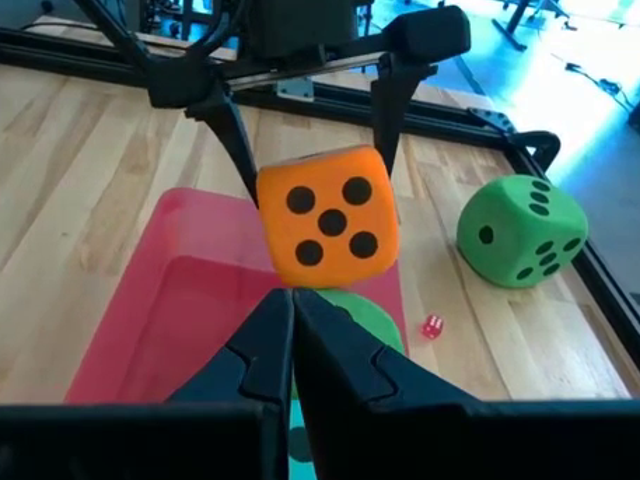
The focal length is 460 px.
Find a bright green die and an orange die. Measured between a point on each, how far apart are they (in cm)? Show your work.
Bright green die: pixel (521, 221), depth ~ 39.2 cm
Orange die: pixel (325, 191), depth ~ 26.3 cm
Gap across the image ~ 19.0 cm
Depth gap = 39.2 - 26.3 = 12.9 cm
Total distance = sqrt(gap across the image**2 + depth gap**2) = sqrt(19.0**2 + 12.9**2) = 23.0 cm
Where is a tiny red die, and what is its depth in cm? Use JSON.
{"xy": [432, 328], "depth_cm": 37.2}
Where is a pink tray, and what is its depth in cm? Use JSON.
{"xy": [198, 279], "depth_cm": 38.1}
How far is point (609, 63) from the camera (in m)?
3.589
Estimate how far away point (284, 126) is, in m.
0.596
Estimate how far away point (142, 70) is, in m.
0.590
